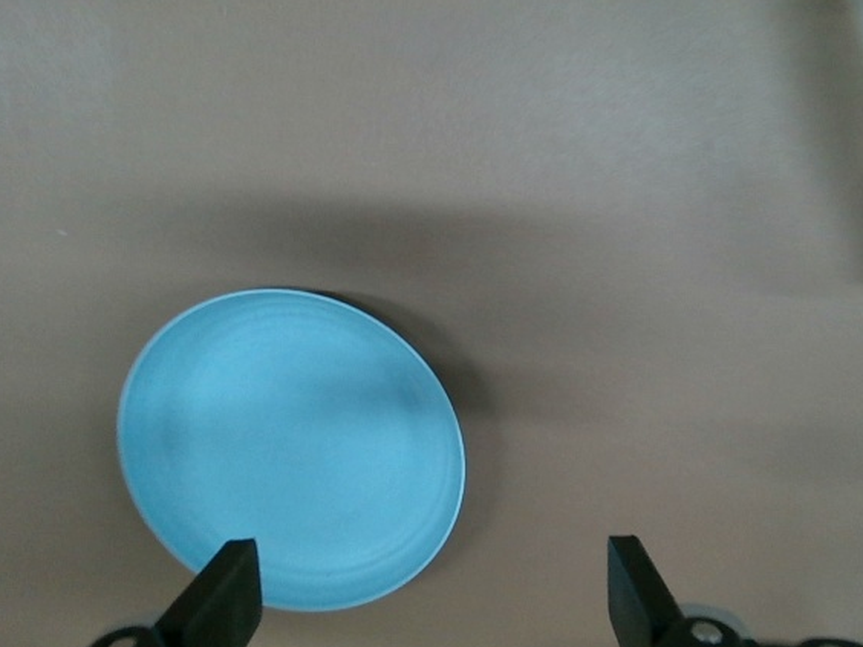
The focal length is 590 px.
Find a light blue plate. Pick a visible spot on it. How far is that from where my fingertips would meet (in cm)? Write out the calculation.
Where the fingertips would meet: at (436, 545), depth: about 16.4 cm
Light blue plate: at (282, 422), depth: about 35.0 cm
Ahead = object depth - fingertip depth = 35.0 - 16.4 = 18.6 cm
Right of the fingertips: about -10.3 cm
Down from the fingertips: about -0.5 cm
Total distance = sqrt(ahead^2 + right^2 + down^2) = sqrt(18.6^2 + (-10.3)^2 + (-0.5)^2) = 21.3 cm
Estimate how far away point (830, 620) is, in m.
0.361
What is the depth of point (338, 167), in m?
0.312
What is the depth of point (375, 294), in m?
0.330
